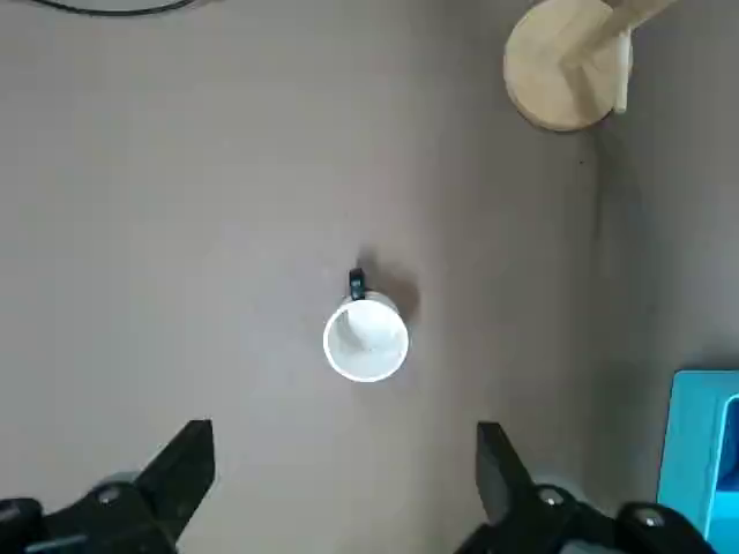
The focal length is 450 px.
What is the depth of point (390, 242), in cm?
57.3
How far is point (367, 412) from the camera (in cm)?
61.2
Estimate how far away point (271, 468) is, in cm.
62.6
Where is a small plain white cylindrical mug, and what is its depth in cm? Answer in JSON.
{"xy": [365, 334], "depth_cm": 59.0}
